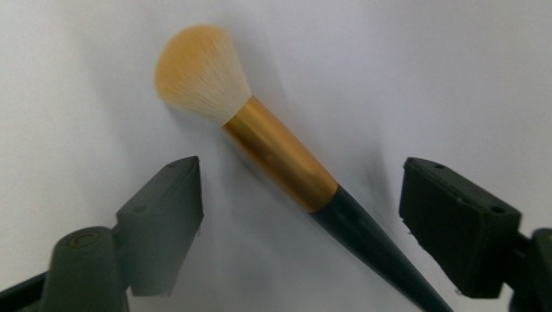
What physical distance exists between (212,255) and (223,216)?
0.020 meters

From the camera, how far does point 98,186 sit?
11.8 cm

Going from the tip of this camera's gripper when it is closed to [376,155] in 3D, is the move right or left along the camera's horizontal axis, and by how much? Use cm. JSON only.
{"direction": "right", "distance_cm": 3.5}

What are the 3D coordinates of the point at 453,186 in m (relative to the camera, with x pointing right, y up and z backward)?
(0.046, -0.008, -0.073)

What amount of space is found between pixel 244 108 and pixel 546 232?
8.2cm

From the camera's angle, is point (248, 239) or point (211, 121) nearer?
point (211, 121)

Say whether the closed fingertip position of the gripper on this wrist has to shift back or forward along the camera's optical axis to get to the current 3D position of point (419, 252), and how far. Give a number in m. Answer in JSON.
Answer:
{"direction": "forward", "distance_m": 0.020}

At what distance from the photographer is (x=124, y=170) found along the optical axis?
0.117m

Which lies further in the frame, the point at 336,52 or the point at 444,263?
the point at 336,52

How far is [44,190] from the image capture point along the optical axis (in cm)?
11.7

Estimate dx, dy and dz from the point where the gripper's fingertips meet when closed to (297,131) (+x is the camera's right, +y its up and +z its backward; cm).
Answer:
(0.0, 1.6, -0.5)

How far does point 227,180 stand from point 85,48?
0.074 metres

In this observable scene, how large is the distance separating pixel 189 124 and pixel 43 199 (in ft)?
0.230

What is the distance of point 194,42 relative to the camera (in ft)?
0.284

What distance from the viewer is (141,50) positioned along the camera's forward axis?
108 millimetres

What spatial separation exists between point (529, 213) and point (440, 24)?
3.86 inches

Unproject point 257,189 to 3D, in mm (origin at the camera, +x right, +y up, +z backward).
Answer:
(-8, -15, -122)

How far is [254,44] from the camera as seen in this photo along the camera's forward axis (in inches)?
4.30

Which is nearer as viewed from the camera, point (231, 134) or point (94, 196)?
point (231, 134)

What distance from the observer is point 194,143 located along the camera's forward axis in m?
0.116

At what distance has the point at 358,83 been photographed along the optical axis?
115 mm

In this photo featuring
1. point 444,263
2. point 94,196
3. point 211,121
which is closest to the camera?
point 444,263

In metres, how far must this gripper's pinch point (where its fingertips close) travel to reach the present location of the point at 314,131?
0.019

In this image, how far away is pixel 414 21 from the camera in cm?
11.1

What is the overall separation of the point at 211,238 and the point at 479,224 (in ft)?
0.326

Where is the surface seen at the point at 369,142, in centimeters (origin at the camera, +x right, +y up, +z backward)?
(4.0, 0.5, -12.0)

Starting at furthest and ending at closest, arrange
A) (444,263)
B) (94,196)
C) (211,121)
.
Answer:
(94,196), (211,121), (444,263)
